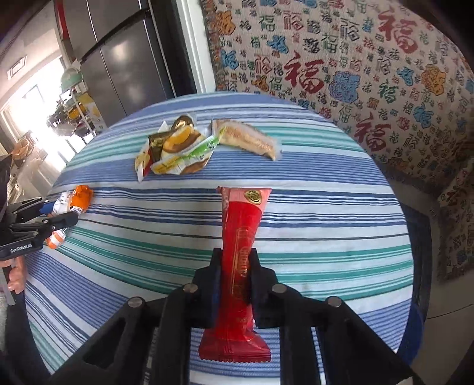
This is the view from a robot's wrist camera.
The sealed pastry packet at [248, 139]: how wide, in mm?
32 millimetres
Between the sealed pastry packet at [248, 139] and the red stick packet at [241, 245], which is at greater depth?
the sealed pastry packet
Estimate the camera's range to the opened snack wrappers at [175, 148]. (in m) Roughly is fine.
0.20 metres
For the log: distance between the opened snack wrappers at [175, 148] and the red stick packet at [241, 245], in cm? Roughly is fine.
15 centimetres
